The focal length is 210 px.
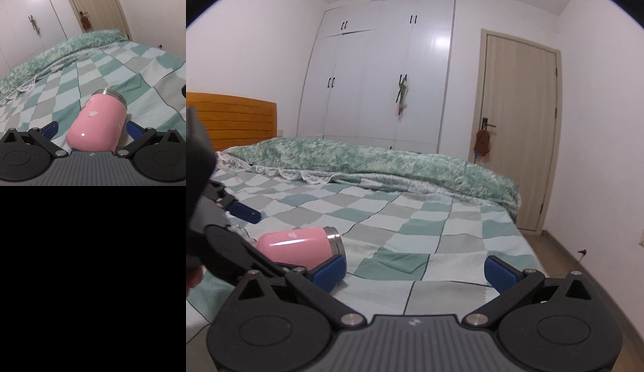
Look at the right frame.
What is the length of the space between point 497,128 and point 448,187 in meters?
1.38

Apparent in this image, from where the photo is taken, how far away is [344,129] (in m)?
2.13

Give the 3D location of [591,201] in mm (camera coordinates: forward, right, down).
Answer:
(1237, 1341, -33)

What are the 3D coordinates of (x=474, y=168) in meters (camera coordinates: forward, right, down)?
(0.979, 0.276, -0.181)

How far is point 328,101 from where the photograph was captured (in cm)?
208.4

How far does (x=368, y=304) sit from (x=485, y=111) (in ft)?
6.73

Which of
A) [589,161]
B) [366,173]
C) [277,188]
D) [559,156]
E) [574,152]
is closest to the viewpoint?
[277,188]

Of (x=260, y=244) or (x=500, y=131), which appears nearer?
(x=260, y=244)

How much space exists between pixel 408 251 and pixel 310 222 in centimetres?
25.0

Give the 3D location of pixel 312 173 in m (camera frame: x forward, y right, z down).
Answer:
(0.909, -0.487, -0.153)

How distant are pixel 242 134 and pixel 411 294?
205.2 centimetres

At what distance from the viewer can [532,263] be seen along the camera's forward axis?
13.31 inches

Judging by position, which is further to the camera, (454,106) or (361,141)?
(361,141)

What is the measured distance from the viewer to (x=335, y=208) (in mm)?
581

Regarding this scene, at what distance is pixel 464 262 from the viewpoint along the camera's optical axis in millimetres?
337

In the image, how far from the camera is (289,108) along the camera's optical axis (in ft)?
6.50

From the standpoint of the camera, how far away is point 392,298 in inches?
9.92

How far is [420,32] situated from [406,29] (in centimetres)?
17.1

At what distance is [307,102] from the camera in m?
2.13

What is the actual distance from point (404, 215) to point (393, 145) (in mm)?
1622

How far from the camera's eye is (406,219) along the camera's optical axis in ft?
1.88

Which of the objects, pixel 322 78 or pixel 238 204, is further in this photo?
pixel 322 78

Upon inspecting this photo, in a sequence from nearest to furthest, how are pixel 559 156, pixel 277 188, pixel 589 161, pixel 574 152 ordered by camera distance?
pixel 277 188 < pixel 589 161 < pixel 574 152 < pixel 559 156
